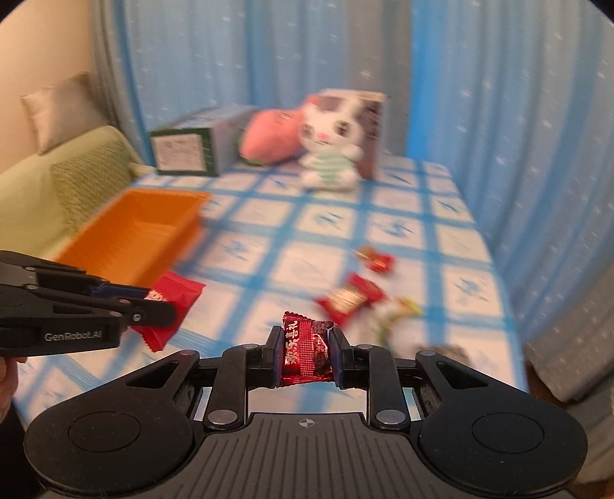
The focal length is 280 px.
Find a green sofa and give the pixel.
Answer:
[58, 180]

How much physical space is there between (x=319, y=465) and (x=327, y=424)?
12 mm

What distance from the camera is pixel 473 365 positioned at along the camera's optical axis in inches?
10.73

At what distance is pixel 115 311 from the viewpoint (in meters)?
0.132

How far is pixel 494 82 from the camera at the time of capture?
0.470m

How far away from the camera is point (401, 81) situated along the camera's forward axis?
600mm

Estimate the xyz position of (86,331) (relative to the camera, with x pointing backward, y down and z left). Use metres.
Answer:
(-0.101, 0.030, 0.100)

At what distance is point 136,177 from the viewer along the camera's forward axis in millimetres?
1229

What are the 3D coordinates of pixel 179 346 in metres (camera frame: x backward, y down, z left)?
(-0.307, 0.094, 0.149)

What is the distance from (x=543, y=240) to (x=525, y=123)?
0.357m

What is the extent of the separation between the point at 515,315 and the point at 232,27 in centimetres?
141.3

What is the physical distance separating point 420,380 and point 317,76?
90.1cm

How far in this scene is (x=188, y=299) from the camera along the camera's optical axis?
210mm

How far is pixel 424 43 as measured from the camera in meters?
0.532

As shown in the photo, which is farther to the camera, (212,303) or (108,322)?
(212,303)

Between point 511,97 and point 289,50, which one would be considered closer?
point 511,97

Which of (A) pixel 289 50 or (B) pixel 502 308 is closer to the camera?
(B) pixel 502 308

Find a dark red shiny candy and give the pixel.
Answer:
[305, 351]

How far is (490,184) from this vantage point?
64.9 cm
